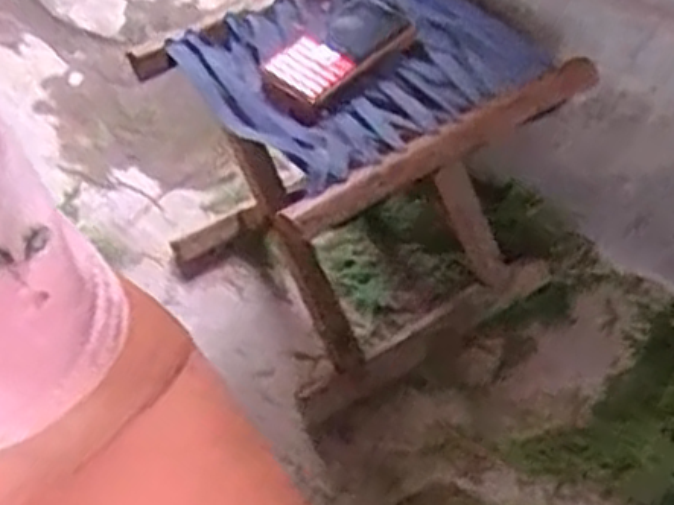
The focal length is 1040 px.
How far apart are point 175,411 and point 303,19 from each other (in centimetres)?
53.7

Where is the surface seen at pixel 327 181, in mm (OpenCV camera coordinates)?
(-6, -45, 666)

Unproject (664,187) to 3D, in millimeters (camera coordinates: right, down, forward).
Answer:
(274, -54, 871)

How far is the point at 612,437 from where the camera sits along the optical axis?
0.83 m

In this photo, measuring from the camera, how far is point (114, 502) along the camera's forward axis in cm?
27.0

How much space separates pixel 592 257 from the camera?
3.077 feet

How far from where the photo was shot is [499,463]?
81.8cm

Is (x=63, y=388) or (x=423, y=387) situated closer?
(x=63, y=388)

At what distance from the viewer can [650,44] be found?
803 millimetres

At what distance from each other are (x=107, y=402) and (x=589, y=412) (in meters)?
0.64

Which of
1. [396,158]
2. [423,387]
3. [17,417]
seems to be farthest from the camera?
[423,387]

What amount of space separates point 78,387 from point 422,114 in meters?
0.48

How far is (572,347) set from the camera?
0.91m

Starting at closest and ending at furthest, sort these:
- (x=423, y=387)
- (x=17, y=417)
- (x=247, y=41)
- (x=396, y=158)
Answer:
(x=17, y=417) → (x=396, y=158) → (x=247, y=41) → (x=423, y=387)

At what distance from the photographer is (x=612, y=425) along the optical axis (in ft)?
2.74

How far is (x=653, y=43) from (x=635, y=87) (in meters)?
0.04

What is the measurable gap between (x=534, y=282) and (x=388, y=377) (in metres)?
0.15

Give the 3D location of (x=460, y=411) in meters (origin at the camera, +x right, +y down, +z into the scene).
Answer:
(0.102, 0.132, 0.854)

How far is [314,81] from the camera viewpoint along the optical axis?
73.6 cm

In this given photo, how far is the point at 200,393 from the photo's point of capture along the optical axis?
11.48 inches

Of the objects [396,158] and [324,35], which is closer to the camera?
[396,158]

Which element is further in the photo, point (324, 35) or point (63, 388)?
point (324, 35)
